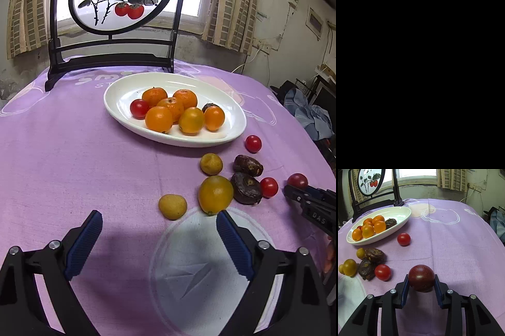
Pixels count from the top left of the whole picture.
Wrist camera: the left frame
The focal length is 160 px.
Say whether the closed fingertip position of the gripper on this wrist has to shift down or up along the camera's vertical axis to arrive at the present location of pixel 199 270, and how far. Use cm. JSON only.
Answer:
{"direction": "down", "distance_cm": 6.1}

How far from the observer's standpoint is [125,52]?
0.797 m

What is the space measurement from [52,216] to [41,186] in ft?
0.153

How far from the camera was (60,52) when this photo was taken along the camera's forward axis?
0.962 feet

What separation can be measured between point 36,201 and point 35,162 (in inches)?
2.56

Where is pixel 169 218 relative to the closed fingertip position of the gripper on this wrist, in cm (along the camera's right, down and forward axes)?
(0.9, 1.2, 1.9)

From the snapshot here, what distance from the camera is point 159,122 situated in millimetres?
197

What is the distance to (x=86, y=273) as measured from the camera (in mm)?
106

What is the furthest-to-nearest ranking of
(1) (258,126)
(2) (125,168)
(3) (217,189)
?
1. (1) (258,126)
2. (2) (125,168)
3. (3) (217,189)

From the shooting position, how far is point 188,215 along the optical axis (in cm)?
16.1

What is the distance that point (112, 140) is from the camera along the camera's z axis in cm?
20.9

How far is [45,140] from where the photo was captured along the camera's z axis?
0.189m

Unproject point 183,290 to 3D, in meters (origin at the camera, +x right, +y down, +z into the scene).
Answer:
(0.016, 0.110, 0.112)

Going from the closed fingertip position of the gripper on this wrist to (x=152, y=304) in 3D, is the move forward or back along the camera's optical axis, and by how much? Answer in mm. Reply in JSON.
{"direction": "back", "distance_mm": 30}

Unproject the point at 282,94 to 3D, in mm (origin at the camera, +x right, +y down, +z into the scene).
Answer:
(858, -542, 856)

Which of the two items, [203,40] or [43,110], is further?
[203,40]

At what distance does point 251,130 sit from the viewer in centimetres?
28.9

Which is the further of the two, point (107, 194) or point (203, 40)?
point (203, 40)

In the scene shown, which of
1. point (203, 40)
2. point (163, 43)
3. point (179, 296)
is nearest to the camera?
point (179, 296)

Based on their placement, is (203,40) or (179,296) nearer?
(179,296)

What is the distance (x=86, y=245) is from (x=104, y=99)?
0.696ft

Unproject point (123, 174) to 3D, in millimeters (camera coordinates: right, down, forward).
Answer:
(-51, 7, 179)

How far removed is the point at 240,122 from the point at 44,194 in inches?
12.22

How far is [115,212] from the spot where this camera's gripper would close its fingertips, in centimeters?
5.0

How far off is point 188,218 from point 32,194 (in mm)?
187

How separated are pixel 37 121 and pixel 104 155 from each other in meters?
0.175

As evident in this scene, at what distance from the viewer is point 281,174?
230mm
